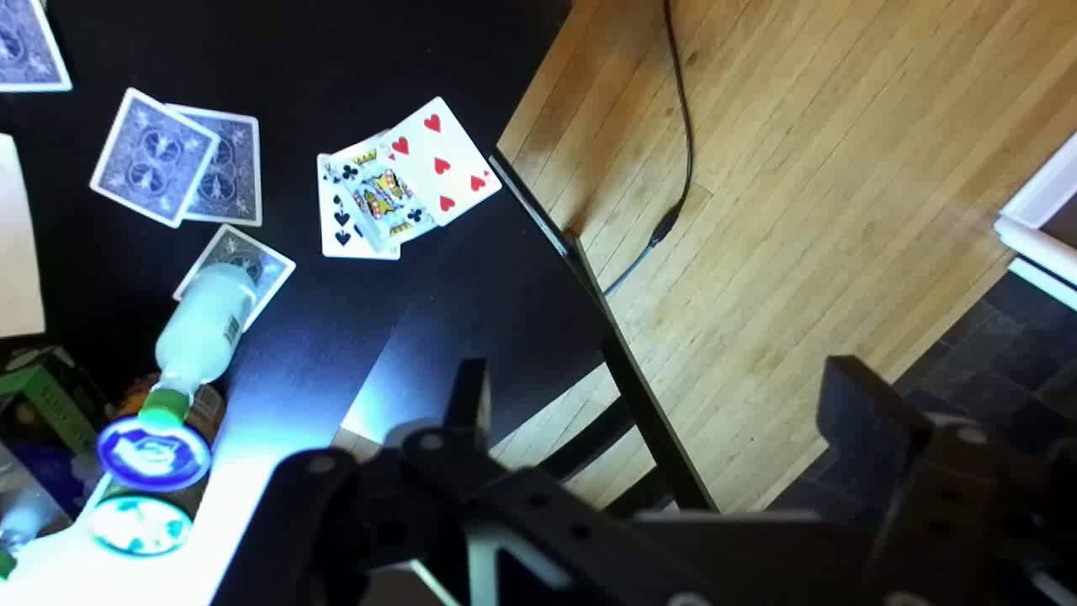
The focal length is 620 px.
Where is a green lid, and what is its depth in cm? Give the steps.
Position in the image: (166, 406)
Endpoints: (156, 430), (171, 390)
Size in pixels = sqrt((171 - 156)**2 + (430 - 390)**2) = 43 px
Physical size ~ 2.6 cm
Depth = focal length * physical size / size in pixels = 620 * 2.6 / 43 = 37.5 cm
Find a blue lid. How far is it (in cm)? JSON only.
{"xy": [158, 461], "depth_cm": 53.3}
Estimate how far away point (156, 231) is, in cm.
49.1
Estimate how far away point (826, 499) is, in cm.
221.4
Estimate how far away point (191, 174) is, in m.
0.472
